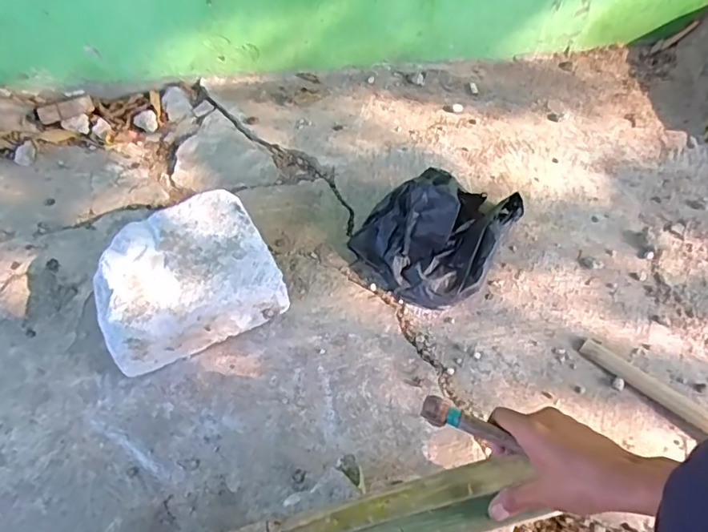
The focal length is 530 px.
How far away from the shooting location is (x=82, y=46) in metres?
0.959

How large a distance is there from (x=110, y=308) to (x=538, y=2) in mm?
882

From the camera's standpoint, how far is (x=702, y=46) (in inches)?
38.14

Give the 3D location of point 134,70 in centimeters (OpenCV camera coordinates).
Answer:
(-41.5, -37.1, 101.0)

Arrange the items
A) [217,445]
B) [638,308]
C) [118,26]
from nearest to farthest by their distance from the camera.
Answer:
[217,445], [638,308], [118,26]

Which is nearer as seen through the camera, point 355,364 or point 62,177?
point 355,364

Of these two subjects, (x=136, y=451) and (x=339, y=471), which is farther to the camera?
(x=136, y=451)

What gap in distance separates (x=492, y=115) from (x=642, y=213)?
0.304 meters

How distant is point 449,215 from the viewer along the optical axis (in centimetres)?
72.3

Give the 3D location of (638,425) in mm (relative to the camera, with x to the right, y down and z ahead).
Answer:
(364, 203, 682)

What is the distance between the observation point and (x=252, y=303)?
0.690 m

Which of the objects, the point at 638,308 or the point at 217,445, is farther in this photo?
the point at 638,308

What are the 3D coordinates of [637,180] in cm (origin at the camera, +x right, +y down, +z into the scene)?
(48.3, -14.5, 90.9)

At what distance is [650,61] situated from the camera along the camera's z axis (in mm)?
1017

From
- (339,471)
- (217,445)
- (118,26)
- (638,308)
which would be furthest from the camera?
(118,26)

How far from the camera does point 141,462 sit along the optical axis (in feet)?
2.123

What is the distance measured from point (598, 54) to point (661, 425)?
70.6 centimetres

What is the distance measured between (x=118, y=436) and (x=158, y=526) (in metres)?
0.126

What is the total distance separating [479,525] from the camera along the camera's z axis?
1.700 ft

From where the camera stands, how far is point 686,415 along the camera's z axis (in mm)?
683

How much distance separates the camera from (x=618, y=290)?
31.12 inches

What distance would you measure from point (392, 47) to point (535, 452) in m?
0.792

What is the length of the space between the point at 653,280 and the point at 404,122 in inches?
18.96
